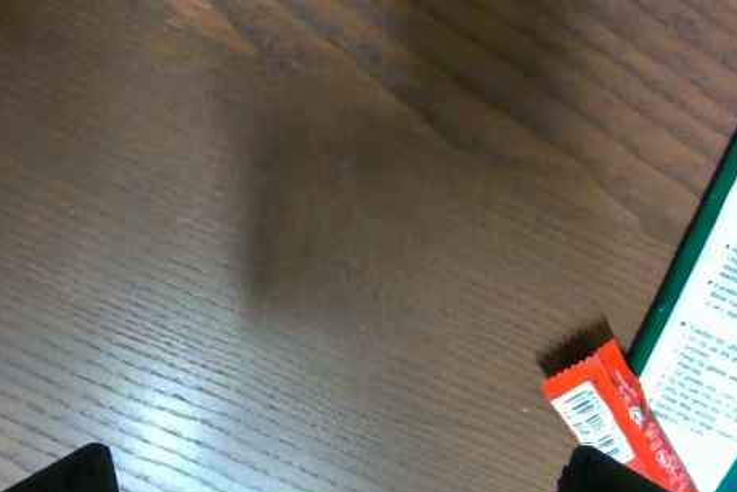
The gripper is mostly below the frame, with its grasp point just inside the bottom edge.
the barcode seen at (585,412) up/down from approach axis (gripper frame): down 2 inches
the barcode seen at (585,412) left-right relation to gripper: right
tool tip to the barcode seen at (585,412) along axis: 3 inches
